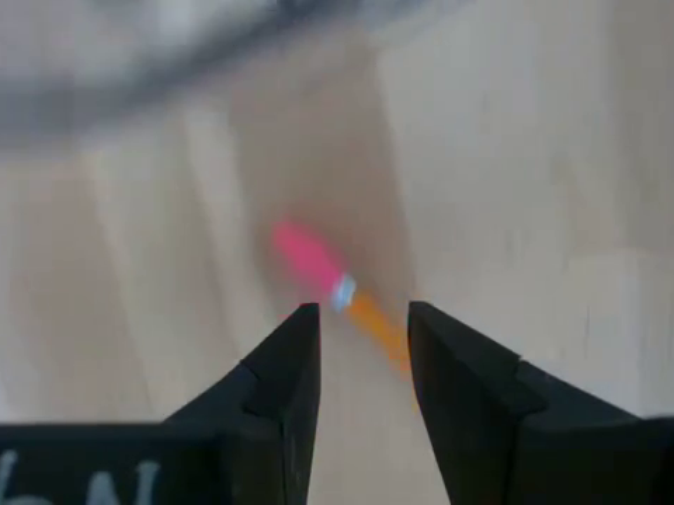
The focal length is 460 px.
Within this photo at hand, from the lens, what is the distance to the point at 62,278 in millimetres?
143

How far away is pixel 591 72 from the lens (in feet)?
0.46

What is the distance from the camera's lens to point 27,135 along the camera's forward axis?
134mm

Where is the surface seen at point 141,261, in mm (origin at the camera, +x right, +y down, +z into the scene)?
(-63, 3, 143)

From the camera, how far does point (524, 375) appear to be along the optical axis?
0.07 metres

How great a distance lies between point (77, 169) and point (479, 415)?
132 mm

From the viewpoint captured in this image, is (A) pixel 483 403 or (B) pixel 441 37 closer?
(A) pixel 483 403

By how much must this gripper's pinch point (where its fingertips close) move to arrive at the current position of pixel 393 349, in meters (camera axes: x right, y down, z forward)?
(0.012, 0.015, 0.044)

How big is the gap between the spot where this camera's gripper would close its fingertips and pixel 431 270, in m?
0.05

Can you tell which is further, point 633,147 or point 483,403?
point 633,147

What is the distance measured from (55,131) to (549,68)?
0.15 m

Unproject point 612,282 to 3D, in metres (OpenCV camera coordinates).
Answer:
(0.091, 0.010, 0.153)

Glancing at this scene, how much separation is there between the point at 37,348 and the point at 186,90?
0.10m

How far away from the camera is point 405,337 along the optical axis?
0.501 feet

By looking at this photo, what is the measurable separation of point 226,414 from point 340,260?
91 mm

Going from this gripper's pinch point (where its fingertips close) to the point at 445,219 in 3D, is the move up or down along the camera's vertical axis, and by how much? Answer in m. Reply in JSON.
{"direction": "up", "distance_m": 0.028}

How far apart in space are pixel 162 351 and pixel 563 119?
148mm

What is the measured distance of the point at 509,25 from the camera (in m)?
0.14

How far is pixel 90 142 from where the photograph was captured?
13.6 cm

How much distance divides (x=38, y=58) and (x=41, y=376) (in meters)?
0.10

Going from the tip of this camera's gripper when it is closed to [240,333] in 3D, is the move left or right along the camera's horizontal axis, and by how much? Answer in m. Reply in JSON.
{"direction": "left", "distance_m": 0.038}

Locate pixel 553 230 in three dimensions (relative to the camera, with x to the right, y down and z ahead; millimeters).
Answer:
(70, -7, 149)

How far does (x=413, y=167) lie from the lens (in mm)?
143

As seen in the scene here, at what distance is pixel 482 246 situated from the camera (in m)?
0.15
